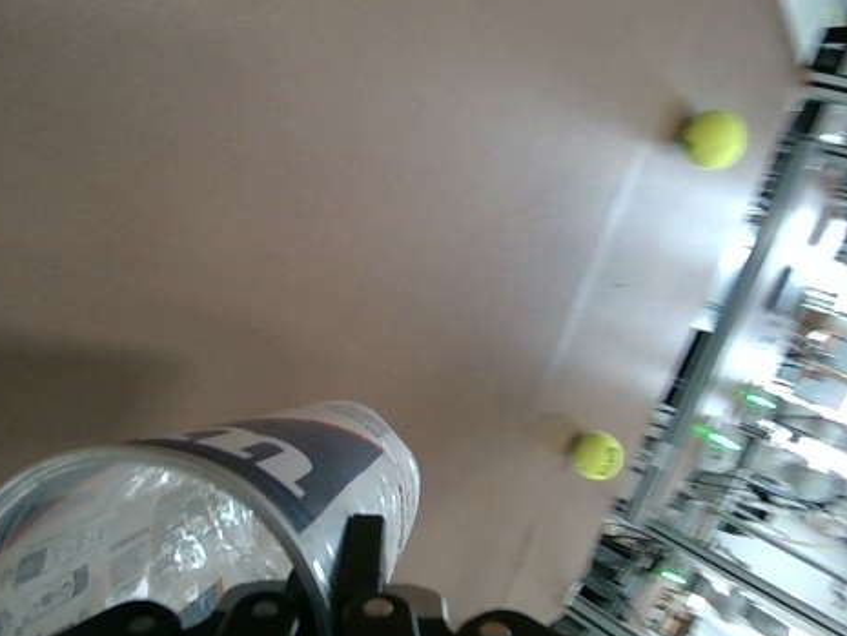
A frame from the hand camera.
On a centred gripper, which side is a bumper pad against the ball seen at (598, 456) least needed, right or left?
Left.
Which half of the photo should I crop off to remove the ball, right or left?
Right.
